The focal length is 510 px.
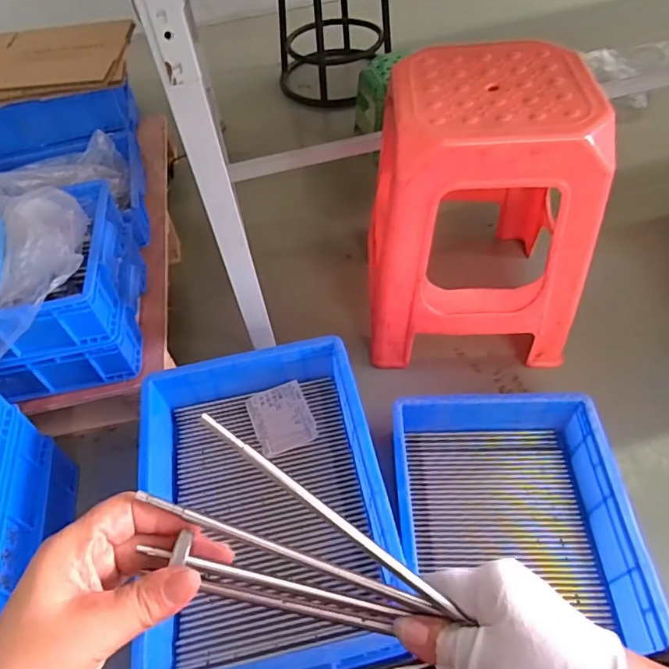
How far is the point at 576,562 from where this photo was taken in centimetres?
73.1

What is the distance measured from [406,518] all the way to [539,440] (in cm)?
28.0

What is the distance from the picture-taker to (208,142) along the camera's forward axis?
57.9 centimetres

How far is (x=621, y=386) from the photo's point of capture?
109.7cm

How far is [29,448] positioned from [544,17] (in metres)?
2.216

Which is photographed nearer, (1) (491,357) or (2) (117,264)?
(2) (117,264)

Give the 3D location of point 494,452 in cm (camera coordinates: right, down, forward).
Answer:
(25.9, 19.2, 84.3)

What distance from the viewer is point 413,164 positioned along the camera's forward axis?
67.1 cm

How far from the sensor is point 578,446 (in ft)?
2.634

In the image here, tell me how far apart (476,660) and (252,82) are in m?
1.697

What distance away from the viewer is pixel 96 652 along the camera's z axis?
24.1 centimetres

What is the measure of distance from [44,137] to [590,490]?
1.288 metres

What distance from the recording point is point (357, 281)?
1.128m

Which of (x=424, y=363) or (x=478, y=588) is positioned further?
(x=424, y=363)

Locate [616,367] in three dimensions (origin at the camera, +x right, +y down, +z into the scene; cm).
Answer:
(60.2, 7.1, 111.7)

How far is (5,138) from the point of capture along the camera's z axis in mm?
1099

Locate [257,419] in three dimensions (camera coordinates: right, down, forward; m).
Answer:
(-0.119, 0.130, 0.780)

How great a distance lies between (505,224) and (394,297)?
42.5 centimetres

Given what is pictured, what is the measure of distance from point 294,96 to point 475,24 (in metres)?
0.944

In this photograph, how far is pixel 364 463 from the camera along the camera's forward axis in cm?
65.9

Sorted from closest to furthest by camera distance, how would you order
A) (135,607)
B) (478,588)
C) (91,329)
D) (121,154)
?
(135,607)
(478,588)
(91,329)
(121,154)

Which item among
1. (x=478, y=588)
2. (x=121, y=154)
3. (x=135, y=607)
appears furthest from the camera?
(x=121, y=154)
